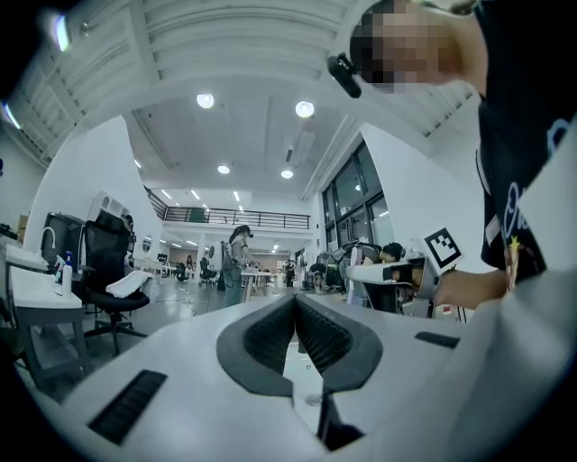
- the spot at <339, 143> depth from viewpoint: 4.061 m
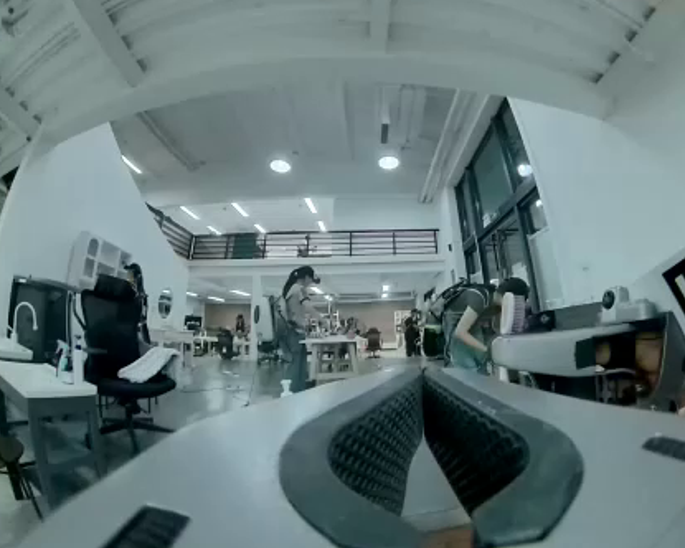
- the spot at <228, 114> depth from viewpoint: 5.396 m
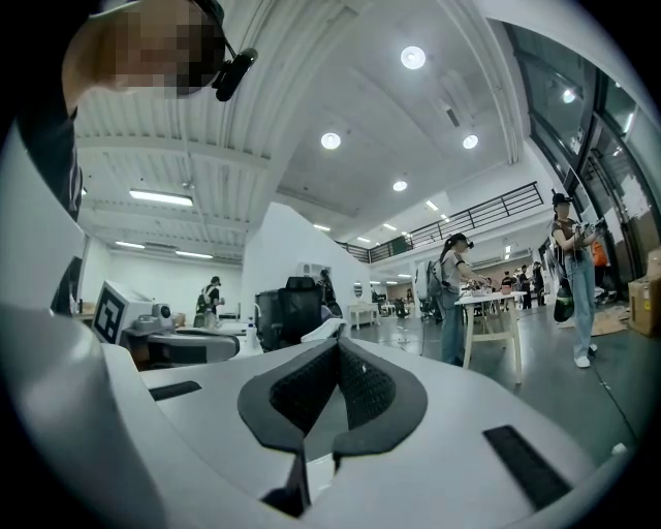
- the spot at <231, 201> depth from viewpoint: 2.424 m
